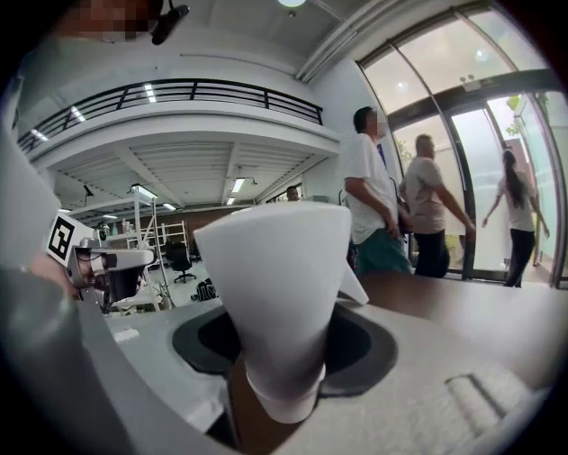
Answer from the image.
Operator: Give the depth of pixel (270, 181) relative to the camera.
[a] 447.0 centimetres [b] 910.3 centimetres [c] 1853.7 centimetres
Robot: [a]
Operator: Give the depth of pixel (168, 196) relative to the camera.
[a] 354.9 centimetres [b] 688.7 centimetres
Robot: [a]
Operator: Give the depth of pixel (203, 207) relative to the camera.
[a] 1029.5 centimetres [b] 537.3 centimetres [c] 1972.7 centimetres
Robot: [b]
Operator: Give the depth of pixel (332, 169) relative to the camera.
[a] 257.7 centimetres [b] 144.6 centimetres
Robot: [a]
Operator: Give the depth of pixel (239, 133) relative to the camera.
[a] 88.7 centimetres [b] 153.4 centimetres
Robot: [b]
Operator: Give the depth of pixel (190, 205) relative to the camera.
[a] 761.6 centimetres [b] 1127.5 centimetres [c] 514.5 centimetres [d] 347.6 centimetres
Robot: [c]
